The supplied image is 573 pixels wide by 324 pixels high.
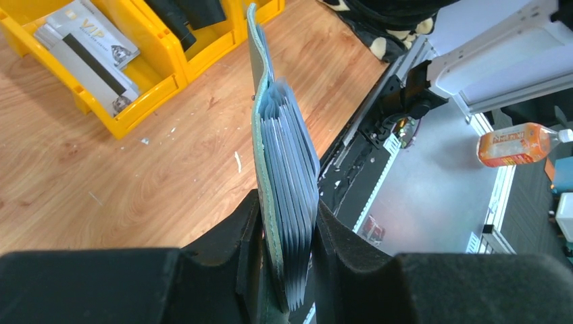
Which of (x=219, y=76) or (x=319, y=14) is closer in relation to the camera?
(x=219, y=76)

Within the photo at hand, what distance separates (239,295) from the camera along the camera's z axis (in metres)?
0.068

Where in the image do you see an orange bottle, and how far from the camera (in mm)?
[516, 143], 763 mm

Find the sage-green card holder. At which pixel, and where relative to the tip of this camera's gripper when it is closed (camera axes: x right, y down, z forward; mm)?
(284, 135), offset (-2, -30, -33)

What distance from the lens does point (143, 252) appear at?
3.5 centimetres

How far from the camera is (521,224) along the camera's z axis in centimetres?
281.5

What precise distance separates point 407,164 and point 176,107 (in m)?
0.512

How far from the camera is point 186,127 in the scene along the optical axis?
1.405 ft

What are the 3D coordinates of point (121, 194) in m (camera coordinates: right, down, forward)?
(-0.218, 0.038, 0.373)

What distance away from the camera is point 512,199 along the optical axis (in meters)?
2.792

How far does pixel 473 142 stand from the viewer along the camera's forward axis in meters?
0.858

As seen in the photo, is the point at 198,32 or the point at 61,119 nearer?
the point at 61,119

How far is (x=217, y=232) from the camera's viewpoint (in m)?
0.095

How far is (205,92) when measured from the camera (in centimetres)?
45.1

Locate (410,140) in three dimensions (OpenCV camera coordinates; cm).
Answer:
(28.5, -5.8, 69.9)

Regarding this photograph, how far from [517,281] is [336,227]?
71mm

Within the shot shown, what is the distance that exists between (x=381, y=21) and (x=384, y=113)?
0.199 meters

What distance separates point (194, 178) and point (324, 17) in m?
0.432

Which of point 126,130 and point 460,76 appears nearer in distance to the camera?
point 126,130
